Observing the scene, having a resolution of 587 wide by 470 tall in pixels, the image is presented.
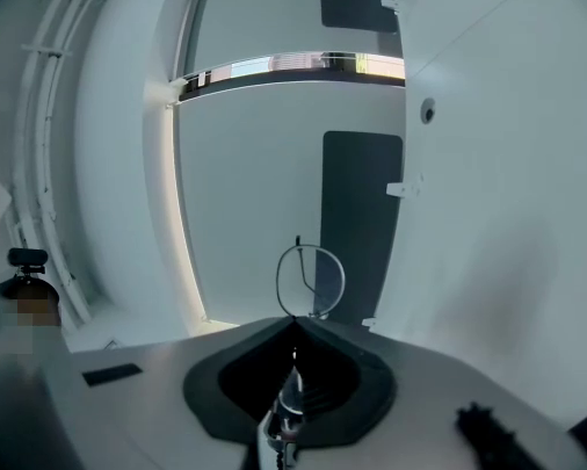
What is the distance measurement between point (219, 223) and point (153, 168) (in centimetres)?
39.4

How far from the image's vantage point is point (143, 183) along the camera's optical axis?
611 mm

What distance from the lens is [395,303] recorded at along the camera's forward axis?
19.09 inches

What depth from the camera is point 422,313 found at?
332 mm

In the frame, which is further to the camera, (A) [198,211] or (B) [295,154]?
(A) [198,211]

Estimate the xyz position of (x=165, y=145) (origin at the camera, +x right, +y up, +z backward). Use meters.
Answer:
(-0.602, 0.410, -0.659)

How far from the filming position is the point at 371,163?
0.439m

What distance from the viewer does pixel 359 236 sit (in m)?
0.526

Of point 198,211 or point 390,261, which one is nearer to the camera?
point 390,261

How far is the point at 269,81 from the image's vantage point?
0.544 m

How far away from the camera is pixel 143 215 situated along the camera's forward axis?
2.179 feet

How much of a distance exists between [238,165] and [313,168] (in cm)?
30.9

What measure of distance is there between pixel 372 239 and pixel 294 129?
0.488 meters

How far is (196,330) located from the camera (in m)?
0.986

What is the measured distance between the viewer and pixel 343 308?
64.2 cm

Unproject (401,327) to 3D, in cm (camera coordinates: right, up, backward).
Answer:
(30.7, -26.8, -42.0)

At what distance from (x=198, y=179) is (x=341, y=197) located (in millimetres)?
633

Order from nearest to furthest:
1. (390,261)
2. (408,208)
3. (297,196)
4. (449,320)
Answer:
(449,320), (408,208), (390,261), (297,196)

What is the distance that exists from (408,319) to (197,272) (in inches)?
39.25

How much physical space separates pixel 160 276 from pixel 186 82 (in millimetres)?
976

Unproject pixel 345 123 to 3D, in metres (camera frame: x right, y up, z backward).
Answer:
(0.188, 0.410, -0.560)

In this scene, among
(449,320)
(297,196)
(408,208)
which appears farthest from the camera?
(297,196)

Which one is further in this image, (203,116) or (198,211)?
(198,211)
